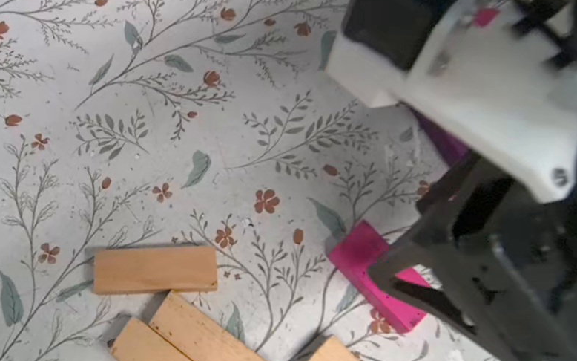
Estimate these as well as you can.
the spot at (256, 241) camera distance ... 32.2 cm
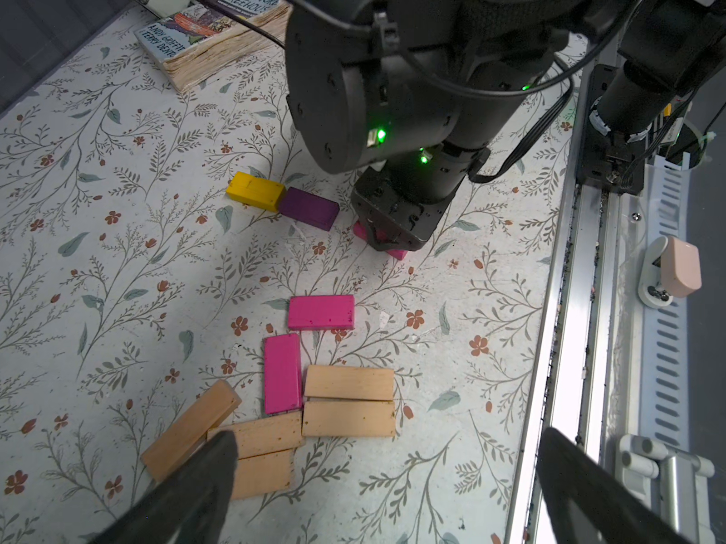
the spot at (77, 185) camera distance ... 38.0 cm
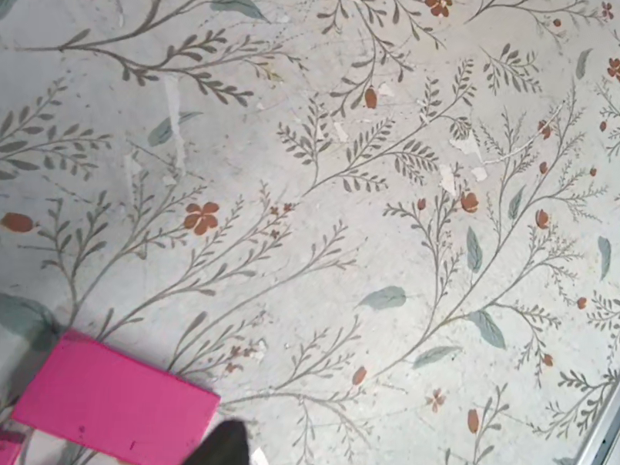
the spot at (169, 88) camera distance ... 23.9 cm
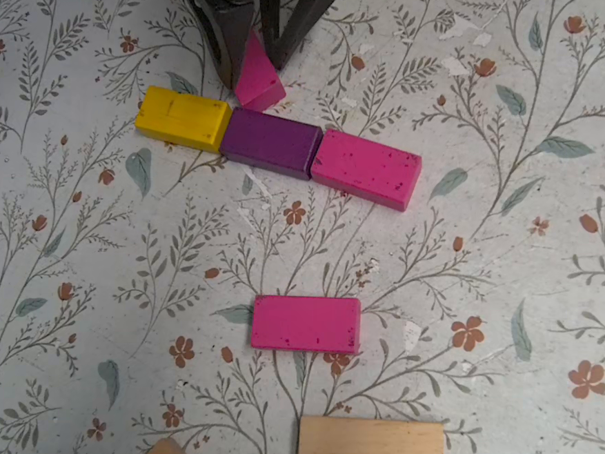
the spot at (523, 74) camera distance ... 28.2 cm
